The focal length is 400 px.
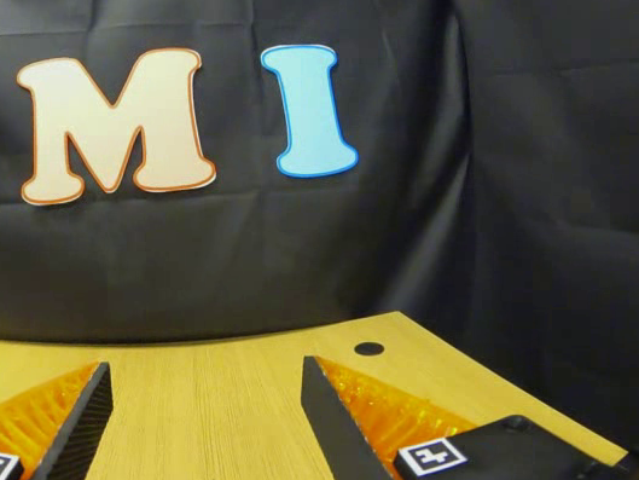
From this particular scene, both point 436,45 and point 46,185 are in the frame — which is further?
point 436,45

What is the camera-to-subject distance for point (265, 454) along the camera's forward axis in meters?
0.434

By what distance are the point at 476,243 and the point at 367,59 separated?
0.596 metres

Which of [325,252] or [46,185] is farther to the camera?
[325,252]

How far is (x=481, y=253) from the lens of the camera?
99.5 centimetres

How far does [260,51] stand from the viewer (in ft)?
2.264

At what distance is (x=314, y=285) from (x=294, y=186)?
23.5 centimetres

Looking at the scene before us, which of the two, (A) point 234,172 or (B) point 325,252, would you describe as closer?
(A) point 234,172

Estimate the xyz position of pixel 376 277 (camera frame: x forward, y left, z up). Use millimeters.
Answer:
(887, -134, -98)

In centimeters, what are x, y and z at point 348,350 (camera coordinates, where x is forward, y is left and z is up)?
(72.8, -6.6, -23.9)

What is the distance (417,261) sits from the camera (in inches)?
36.52

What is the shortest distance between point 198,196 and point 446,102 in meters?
0.680

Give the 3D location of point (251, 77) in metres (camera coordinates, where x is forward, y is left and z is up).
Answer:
(0.691, 0.118, 0.358)

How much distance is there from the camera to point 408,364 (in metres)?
0.654

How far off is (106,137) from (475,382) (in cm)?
79.7

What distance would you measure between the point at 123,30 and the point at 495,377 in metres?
0.976

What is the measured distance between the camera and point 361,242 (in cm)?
83.6

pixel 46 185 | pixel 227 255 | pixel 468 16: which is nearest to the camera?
pixel 46 185

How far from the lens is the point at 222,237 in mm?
704

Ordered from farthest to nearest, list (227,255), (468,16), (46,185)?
(468,16), (227,255), (46,185)

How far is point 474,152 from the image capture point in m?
0.971

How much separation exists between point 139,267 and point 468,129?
34.65 inches

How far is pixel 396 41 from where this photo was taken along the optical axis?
81.4 cm
